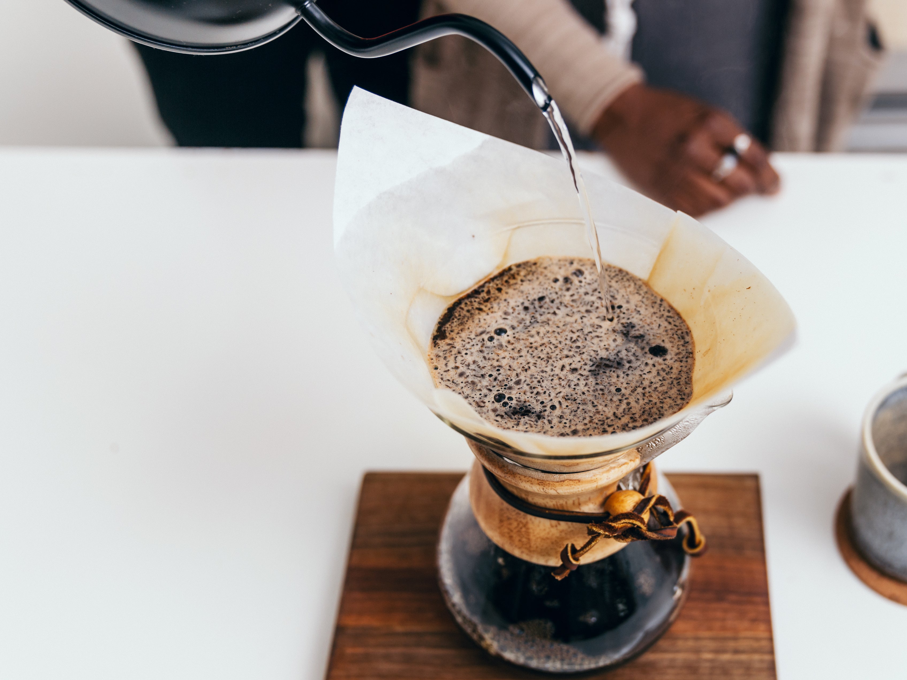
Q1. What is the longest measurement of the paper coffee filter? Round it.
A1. roughly 19cm

